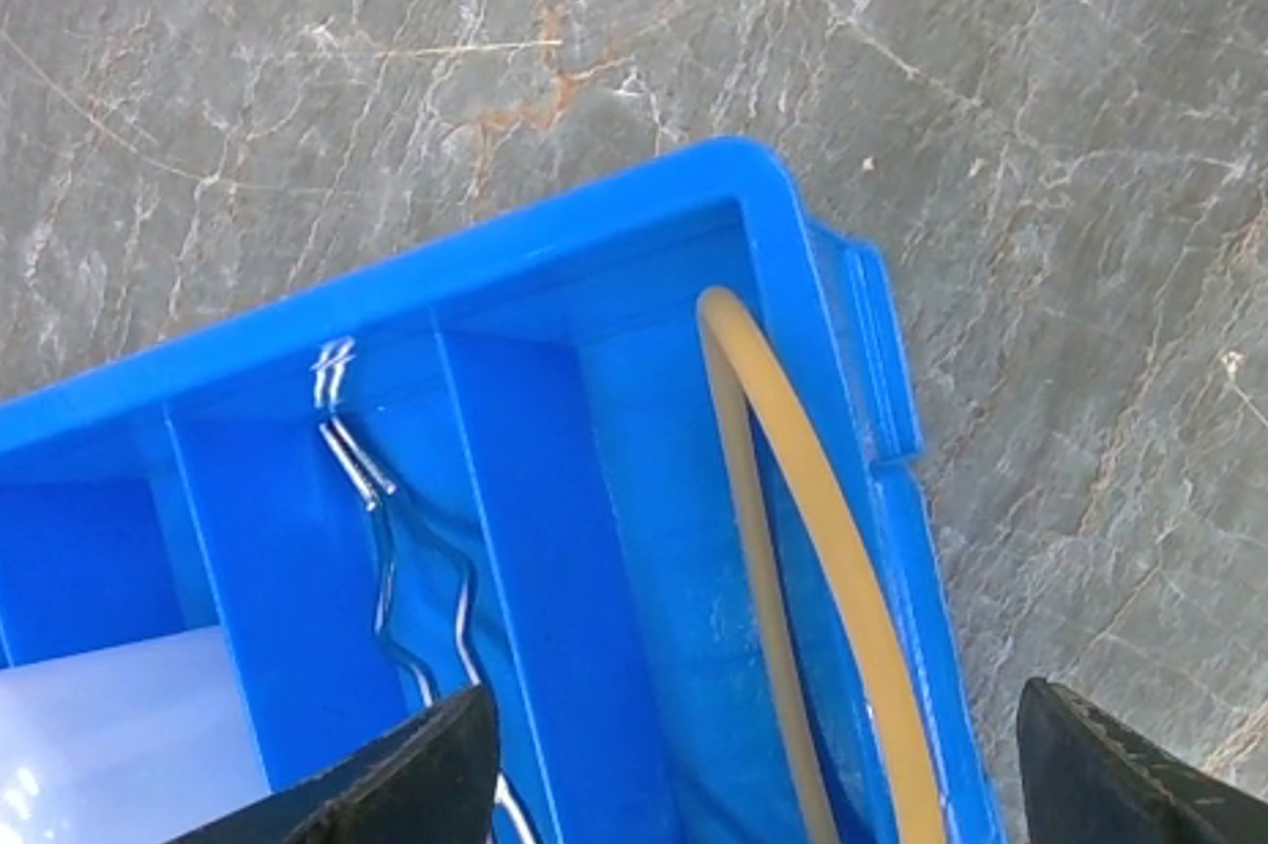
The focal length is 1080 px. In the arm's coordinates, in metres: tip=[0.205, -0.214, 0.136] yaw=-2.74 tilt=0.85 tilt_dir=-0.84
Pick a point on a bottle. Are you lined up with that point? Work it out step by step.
Bottle: at (28, 777)
Spot straight below the gripper: (824, 671)
Offset right in the image ≈ -0.180 m
Offset up in the image ≈ -0.032 m
Image right, in the arm's axes = (cos(yaw), sin(yaw)) = (cos(-2.74), sin(-2.74)) = (-0.920, -0.391)
Image up, in the arm's axes = (-sin(yaw), cos(yaw)) = (0.391, -0.920)
Move = offset right · image right + offset up · image up = -0.180 · (-0.920, -0.391) + (-0.032) · (0.391, -0.920) = (0.153, 0.100) m
Goal = tip + move = (0.205, -0.214) + (0.153, 0.100) = (0.358, -0.114) m
Distance to move = √(0.153² + 0.100²) = 0.183 m
Lined up (within 0.02 m)? 0.183 ≥ 0.02, so no
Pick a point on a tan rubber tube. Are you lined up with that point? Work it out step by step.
Tan rubber tube: at (733, 340)
Spot straight below the gripper: (824, 671)
Offset right in the image ≈ -0.019 m
Offset up in the image ≈ 0.056 m
Image right, in the arm's axes = (cos(yaw), sin(yaw)) = (cos(-2.74), sin(-2.74)) = (-0.920, -0.391)
Image up, in the arm's axes = (-sin(yaw), cos(yaw)) = (0.391, -0.920)
Move = offset right · image right + offset up · image up = -0.019 · (-0.920, -0.391) + 0.056 · (0.391, -0.920) = (0.039, -0.044) m
Goal = tip + move = (0.205, -0.214) + (0.039, -0.044) = (0.244, -0.258) m
Distance to move = √(0.039² + (-0.044)²) = 0.059 m
Lined up (within 0.02 m)? 0.059 ≥ 0.02, so no
